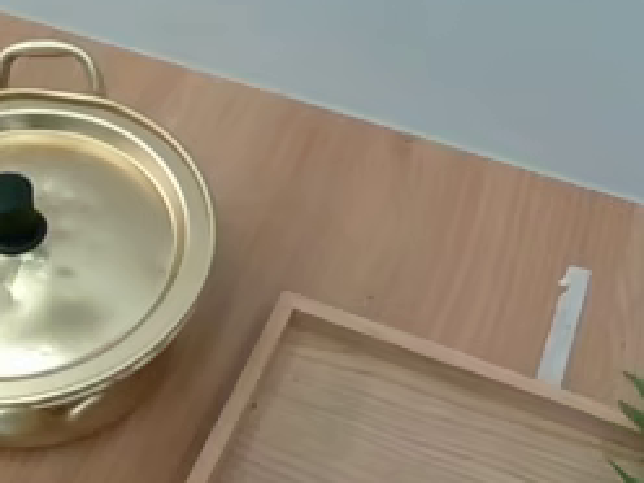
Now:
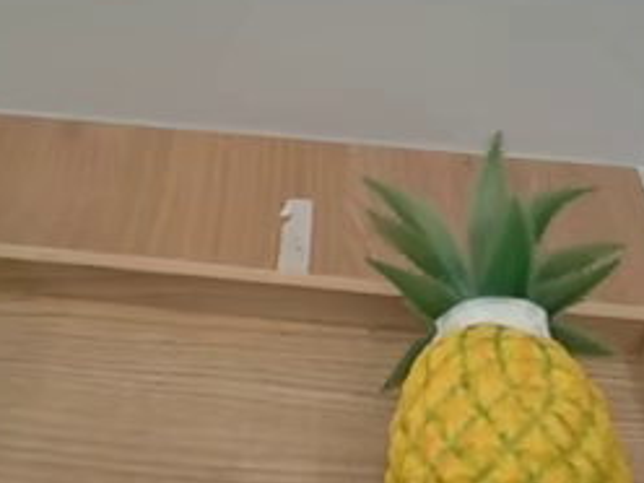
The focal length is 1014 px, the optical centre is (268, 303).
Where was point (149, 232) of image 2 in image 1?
[450, 284]
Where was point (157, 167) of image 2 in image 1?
[467, 205]
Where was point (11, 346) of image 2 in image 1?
[335, 399]
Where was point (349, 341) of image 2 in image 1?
[584, 447]
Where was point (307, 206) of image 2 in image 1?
[584, 277]
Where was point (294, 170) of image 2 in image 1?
[582, 229]
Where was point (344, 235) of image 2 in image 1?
[608, 318]
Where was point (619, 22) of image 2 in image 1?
out of view
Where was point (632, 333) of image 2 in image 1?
out of view
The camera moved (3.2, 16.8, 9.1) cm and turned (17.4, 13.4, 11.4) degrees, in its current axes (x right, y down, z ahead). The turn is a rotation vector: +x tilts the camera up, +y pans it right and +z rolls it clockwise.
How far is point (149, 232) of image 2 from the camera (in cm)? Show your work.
Same point in image 1: (450, 284)
Lens distortion: small
Corrected for the turn = (450, 284) rotated by (-17.4, -13.4, -11.4) degrees = (237, 584)
Shift in y = 584 - 232 = 352 px
Pixels from centre = 584 - 303 = 281 px
Depth = (focal length * move down - pixels from centre * move ahead) / shift = (1014 * 16.8 - 281 * 9.1) / 352 = (17035.2 - 2557.1) / 352 = 14478.1 / 352 = 41.1 cm
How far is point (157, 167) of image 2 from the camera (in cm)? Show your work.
Same point in image 1: (467, 205)
Lens distortion: small
Corrected for the turn = (467, 205) rotated by (-17.4, -13.4, -11.4) degrees = (236, 501)
Shift in y = 501 - 167 = 334 px
Pixels from centre = 501 - 303 = 198 px
Depth = (focal length * move down - pixels from centre * move ahead) / shift = (1014 * 16.8 - 198 * 9.1) / 334 = (17035.2 - 1801.8) / 334 = 15233.4 / 334 = 45.6 cm
